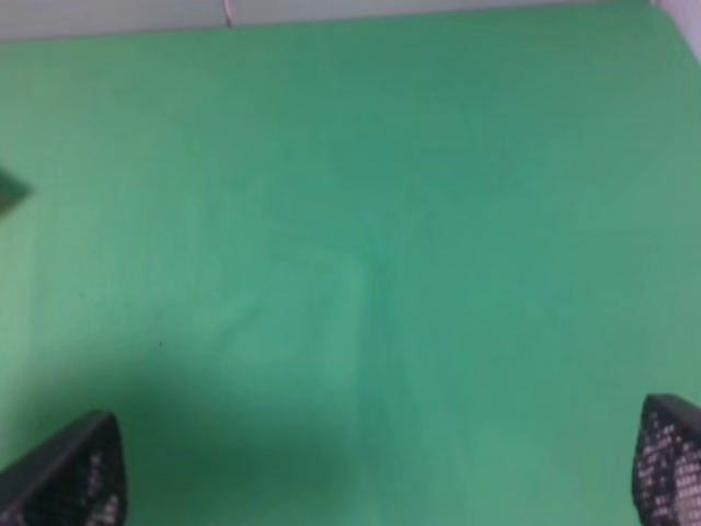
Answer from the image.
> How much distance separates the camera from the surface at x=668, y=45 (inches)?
24.0 inches.
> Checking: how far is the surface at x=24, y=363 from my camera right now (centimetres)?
42.3 centimetres.
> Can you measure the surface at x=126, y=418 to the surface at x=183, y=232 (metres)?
0.143 metres.
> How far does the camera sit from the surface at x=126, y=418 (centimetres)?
39.9 centimetres.
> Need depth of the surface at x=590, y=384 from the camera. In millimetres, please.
405 millimetres.
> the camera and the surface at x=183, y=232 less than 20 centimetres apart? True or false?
False.
